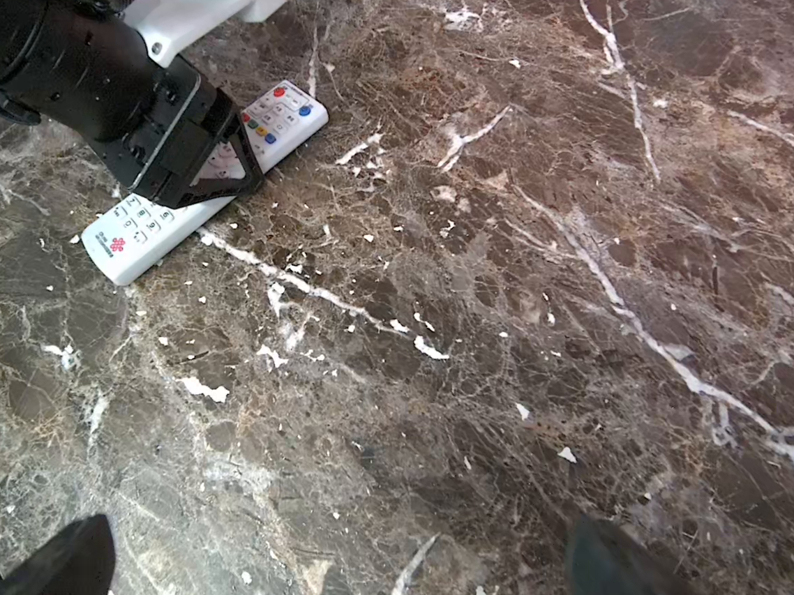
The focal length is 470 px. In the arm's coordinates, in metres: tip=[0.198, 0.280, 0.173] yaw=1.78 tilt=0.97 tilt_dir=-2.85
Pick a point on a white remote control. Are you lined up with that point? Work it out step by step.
White remote control: at (139, 230)
Spot straight below the gripper: (371, 549)
Error right in the picture: about -0.146 m
Error up in the picture: about 0.177 m
Picture right, in the arm's axes = (cos(yaw), sin(yaw)) = (cos(1.78), sin(1.78)) = (-0.208, 0.978)
Picture up, in the arm's axes = (-sin(yaw), cos(yaw)) = (-0.978, -0.208)
Move = error right * picture right + error up * picture up = -0.146 * (-0.208, 0.978) + 0.177 * (-0.978, -0.208) = (-0.143, -0.180) m
Goal = tip + move = (0.198, 0.280) + (-0.143, -0.180) = (0.055, 0.100) m
Length of the move = sqrt((-0.143)^2 + (-0.180)^2) = 0.230 m
Lined up (within 0.02 m)? 0.230 >= 0.02, so no
